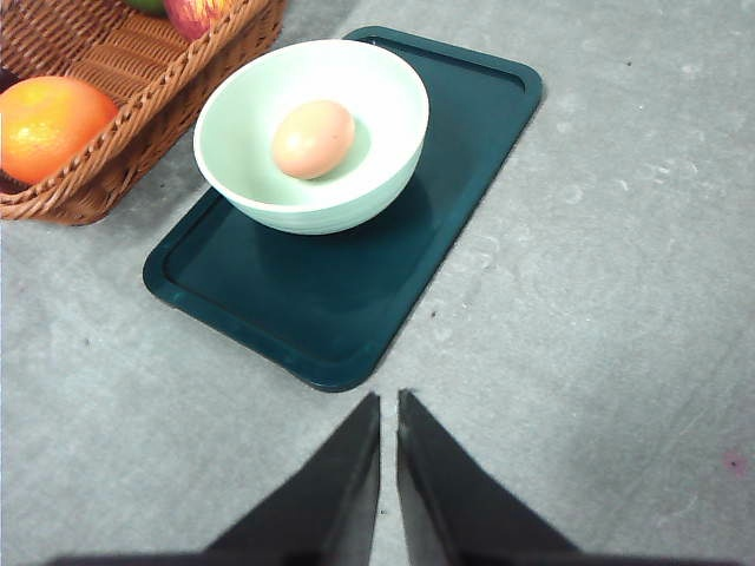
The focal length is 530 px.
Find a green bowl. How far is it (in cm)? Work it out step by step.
Pixel: (247, 143)
Edges: (202, 109), (419, 158)
Apparent size = sqrt((419 - 202)^2 + (158 - 109)^2) = 222 px
Actual size ≈ 12.4 cm
Depth = focal length * actual size / apparent size = 530 * 12.4 / 222 = 29.6 cm
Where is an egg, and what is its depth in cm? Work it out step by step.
Pixel: (312, 138)
Edges: (285, 174), (340, 105)
Apparent size = sqrt((340 - 285)^2 + (174 - 105)^2) = 88 px
Actual size ≈ 5.4 cm
Depth = focal length * actual size / apparent size = 530 * 5.4 / 88 = 32.5 cm
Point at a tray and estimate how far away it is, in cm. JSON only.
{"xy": [343, 295], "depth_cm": 31.0}
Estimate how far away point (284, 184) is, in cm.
33.5
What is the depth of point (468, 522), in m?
0.07
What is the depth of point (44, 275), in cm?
34.7
